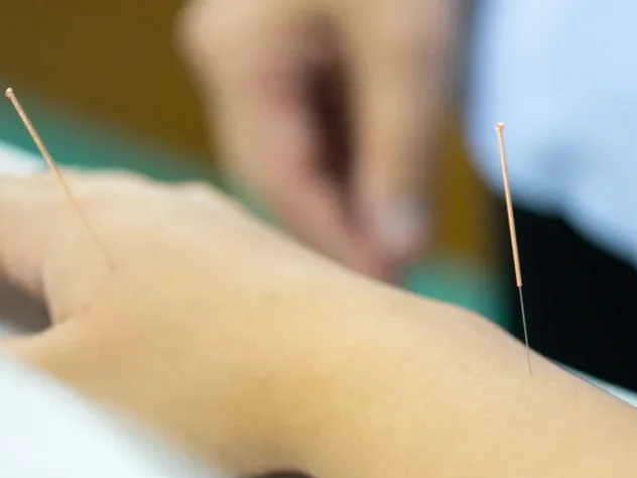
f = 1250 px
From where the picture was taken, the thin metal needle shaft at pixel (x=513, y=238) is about 9.4 inches away.
